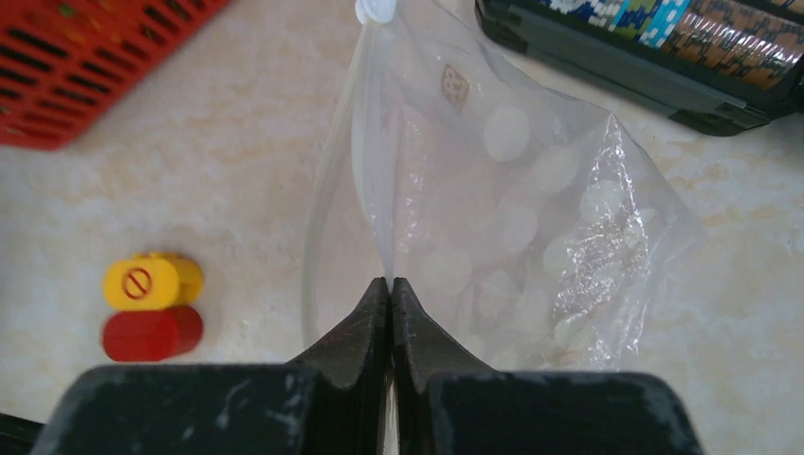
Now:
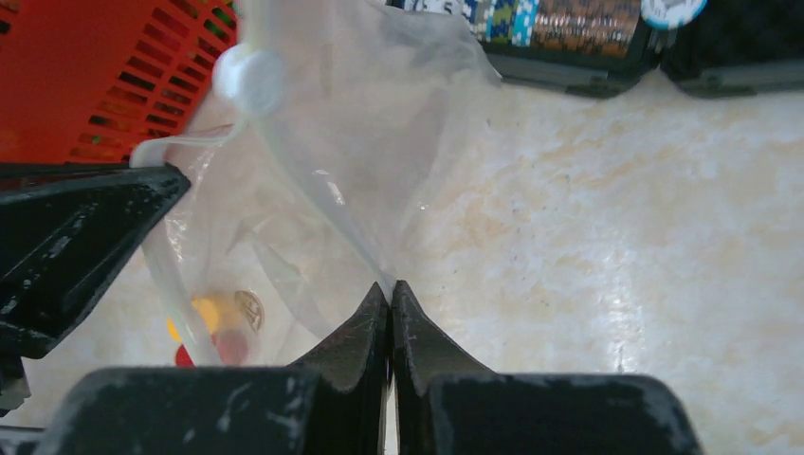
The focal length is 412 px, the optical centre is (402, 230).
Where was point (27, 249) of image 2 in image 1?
moved
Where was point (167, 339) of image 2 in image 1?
[97, 299]
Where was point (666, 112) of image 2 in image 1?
[773, 168]
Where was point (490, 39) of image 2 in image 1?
[614, 28]
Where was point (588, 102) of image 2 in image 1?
[689, 135]
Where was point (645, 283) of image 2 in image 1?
[710, 356]
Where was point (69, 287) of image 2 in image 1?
moved
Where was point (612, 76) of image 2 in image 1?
[750, 109]
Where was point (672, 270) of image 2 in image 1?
[744, 347]
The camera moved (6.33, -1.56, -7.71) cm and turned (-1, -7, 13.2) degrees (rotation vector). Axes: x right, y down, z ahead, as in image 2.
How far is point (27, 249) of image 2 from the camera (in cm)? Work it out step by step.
Match in image 1: it moved, so can't triangulate
Depth ≈ 14.5 cm
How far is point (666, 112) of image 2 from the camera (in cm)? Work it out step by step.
Match in image 1: (773, 168)
Lens distortion: small
Corrected for the turn = (773, 168) rotated by (1, 7, -13.2) degrees = (848, 51)
Parallax in x = 848 - 666 = 182 px
Pixels from centre = 848 - 402 = 446 px
Depth = (focal length * move right - pixels from centre * move ahead) / parallax = (412 * 6.33 - 446 * (-7.71)) / 182 = (2607.96 - (-3438.66)) / 182 = 6046.62 / 182 = 33.2 cm
